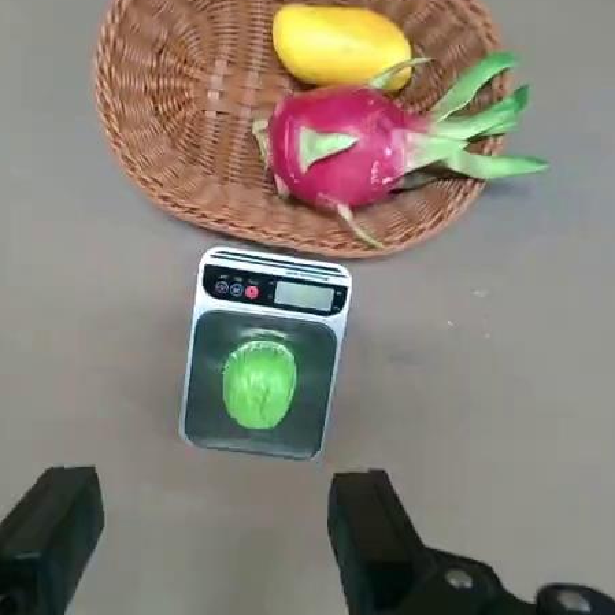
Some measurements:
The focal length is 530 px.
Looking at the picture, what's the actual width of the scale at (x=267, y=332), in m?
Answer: Approximately 0.145 metres
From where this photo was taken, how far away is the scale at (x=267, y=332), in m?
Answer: Approximately 0.516 metres
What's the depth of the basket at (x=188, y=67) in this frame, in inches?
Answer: Approximately 19.2 inches
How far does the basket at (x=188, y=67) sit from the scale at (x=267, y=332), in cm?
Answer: Approximately 25.8 centimetres
